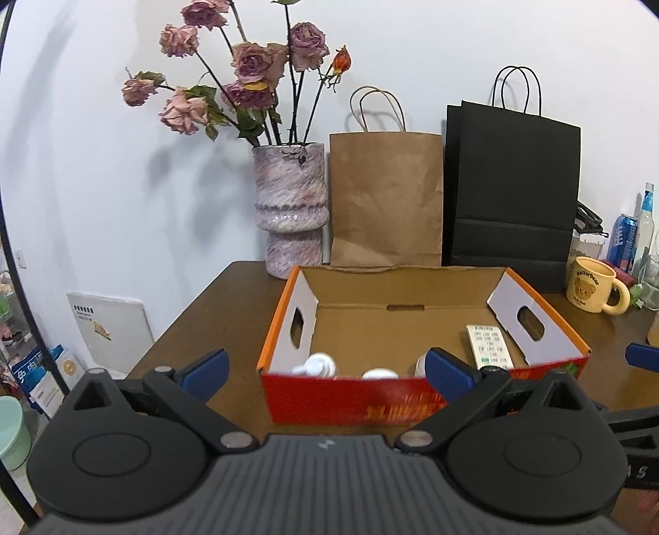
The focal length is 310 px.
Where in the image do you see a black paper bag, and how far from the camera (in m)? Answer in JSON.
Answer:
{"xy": [513, 193], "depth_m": 0.438}

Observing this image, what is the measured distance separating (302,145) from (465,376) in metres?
0.435

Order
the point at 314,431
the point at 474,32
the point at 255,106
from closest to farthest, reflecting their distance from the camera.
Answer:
the point at 314,431
the point at 255,106
the point at 474,32

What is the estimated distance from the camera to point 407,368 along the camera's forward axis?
1.107 ft

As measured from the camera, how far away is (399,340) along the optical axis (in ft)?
1.261

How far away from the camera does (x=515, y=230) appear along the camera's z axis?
0.459 m

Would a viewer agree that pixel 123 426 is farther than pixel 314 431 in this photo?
No

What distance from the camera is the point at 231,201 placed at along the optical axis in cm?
62.6

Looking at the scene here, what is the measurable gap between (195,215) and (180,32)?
41.2cm

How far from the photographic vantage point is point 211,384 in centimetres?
11.6

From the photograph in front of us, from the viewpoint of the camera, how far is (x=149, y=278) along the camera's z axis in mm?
741

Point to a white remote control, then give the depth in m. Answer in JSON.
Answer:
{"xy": [489, 347], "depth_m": 0.323}

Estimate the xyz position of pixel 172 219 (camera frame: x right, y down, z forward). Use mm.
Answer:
(-372, -132, 662)

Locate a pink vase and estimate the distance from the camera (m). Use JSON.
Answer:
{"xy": [290, 210], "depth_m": 0.488}

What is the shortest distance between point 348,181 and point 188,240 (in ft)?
1.334

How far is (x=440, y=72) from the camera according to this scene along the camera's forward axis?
46.1 centimetres

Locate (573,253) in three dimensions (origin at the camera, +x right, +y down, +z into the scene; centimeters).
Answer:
(48.3, -4.2, 46.2)

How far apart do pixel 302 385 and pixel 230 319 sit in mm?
239

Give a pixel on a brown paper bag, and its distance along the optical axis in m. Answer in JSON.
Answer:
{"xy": [385, 197], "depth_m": 0.517}

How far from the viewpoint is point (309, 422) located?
0.850ft

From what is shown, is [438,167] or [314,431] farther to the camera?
[438,167]
